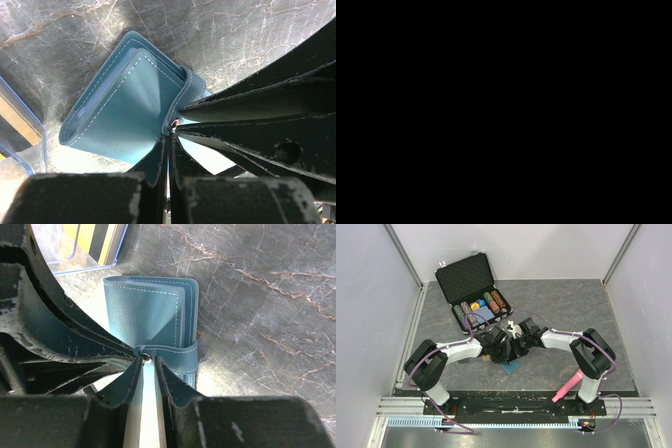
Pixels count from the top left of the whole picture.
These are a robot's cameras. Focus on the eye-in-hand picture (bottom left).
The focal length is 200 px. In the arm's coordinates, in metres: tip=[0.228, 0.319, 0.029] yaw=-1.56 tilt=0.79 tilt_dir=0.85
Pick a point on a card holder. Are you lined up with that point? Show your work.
Card holder: at (150, 312)
Going straight down, the gripper lands at: (165, 349)
Error right in the image ≈ -0.002 m
Error up in the image ≈ 0.035 m
Image right, in the arm's axes = (cos(yaw), sin(yaw)) = (cos(-1.56), sin(-1.56)) = (0.011, -1.000)
Image up, in the arm's axes = (-sin(yaw), cos(yaw)) = (1.000, 0.011)
Move = error right × image right + error up × image up = -0.002 × (0.011, -1.000) + 0.035 × (1.000, 0.011) = (0.035, 0.002) m
Goal = tip + move = (0.228, 0.319) + (0.035, 0.002) = (0.263, 0.321) m
Length of the move = √(0.035² + 0.002²) = 0.035 m
Lined up (within 0.02 m)? 0.035 ≥ 0.02, so no
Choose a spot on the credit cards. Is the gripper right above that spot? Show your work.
Credit cards: at (94, 238)
Going straight down, the gripper lands at: (165, 349)
Error right in the image ≈ -0.059 m
Error up in the image ≈ 0.085 m
Image right, in the arm's axes = (cos(yaw), sin(yaw)) = (cos(-1.56), sin(-1.56)) = (0.011, -1.000)
Image up, in the arm's axes = (-sin(yaw), cos(yaw)) = (1.000, 0.011)
Move = error right × image right + error up × image up = -0.059 × (0.011, -1.000) + 0.085 × (1.000, 0.011) = (0.084, 0.060) m
Goal = tip + move = (0.228, 0.319) + (0.084, 0.060) = (0.312, 0.379) m
Length of the move = √(0.084² + 0.060²) = 0.103 m
Lined up (within 0.02 m)? 0.103 ≥ 0.02, so no
